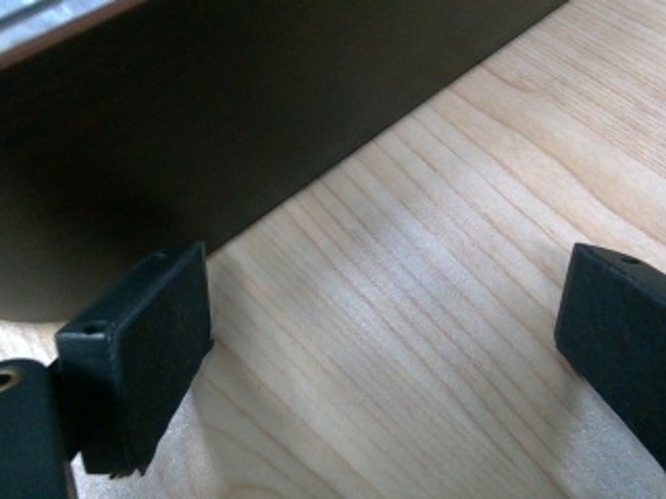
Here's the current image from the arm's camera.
The camera depth at the point at (x=248, y=177) is 10 cm.
When the point at (x=356, y=71) and the point at (x=134, y=398) are compared by distance to the camera, the closer is the point at (x=134, y=398).
Given the point at (x=544, y=148) and the point at (x=427, y=337), the farther one from the lens is the point at (x=544, y=148).
The point at (x=32, y=375) has a depth from the camera of 6 cm.
The distance between the camera and the point at (x=400, y=221) comes out to 12 cm.
